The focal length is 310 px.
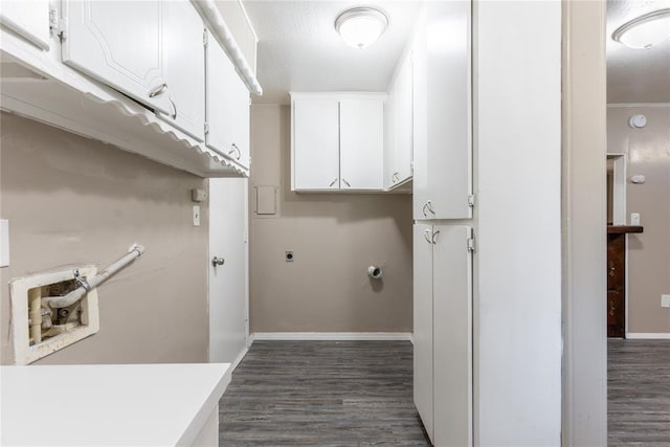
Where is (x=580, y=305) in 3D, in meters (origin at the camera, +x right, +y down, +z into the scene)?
(0.84, 0.28, 1.06)

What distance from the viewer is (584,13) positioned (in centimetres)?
105

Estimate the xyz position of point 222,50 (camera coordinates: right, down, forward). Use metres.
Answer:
(-0.49, -0.75, 1.35)

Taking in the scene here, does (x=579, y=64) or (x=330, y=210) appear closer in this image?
(x=579, y=64)

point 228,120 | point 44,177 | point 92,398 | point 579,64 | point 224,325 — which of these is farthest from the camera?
point 224,325

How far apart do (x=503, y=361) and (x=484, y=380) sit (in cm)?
9

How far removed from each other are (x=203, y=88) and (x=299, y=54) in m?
1.23

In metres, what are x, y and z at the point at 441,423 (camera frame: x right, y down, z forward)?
(0.49, 0.93, 1.44)

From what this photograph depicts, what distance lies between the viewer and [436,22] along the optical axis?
1427 mm

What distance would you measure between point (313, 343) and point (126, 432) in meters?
2.76

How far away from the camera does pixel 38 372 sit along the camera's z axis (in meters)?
0.62

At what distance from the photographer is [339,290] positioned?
125 inches

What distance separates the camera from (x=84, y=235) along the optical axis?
3.29ft

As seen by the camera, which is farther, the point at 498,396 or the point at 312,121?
the point at 312,121

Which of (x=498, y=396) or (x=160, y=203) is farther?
(x=160, y=203)

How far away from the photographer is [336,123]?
2820mm

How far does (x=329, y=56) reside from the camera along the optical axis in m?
2.18

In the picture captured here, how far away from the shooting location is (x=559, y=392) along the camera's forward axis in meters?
1.08

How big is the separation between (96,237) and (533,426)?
1.64m

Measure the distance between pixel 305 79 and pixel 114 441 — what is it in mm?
2599

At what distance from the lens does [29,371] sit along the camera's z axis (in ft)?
2.06

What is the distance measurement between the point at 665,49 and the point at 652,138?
141 cm

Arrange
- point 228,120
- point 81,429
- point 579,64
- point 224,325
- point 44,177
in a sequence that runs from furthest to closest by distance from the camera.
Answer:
point 224,325 → point 228,120 → point 579,64 → point 44,177 → point 81,429
